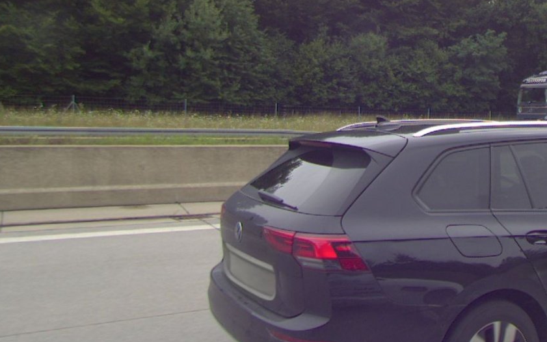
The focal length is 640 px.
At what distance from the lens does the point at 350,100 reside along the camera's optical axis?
53.3 metres

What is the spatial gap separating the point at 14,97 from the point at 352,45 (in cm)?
2482

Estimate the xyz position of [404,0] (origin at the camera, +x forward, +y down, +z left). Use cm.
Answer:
(5759, -1515, -1217)

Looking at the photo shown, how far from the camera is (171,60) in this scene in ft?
153

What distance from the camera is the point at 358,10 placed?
54469 millimetres

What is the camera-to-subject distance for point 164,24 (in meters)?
42.9

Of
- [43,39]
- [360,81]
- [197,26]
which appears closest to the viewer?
[43,39]

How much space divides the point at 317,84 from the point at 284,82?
255 centimetres

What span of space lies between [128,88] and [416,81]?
23.0 m

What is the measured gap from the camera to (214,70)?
45.8m

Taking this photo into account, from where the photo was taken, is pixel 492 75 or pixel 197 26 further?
pixel 492 75

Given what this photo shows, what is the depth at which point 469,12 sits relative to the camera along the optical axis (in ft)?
181

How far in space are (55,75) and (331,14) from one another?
79.4 feet

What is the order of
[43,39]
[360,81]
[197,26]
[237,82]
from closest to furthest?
[43,39], [197,26], [237,82], [360,81]

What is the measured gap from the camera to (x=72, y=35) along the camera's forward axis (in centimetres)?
4507

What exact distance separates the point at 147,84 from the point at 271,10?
11.8m

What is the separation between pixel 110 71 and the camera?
4681 centimetres

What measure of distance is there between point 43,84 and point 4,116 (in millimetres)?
12439

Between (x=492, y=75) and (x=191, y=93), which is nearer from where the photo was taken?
(x=191, y=93)

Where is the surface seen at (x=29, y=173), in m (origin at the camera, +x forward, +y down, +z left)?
(10.38, 0.00, 3.55)

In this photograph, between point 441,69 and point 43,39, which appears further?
point 441,69

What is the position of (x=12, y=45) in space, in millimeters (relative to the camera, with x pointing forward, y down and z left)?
(45608, -8099, 16954)

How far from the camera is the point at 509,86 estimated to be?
5642 cm
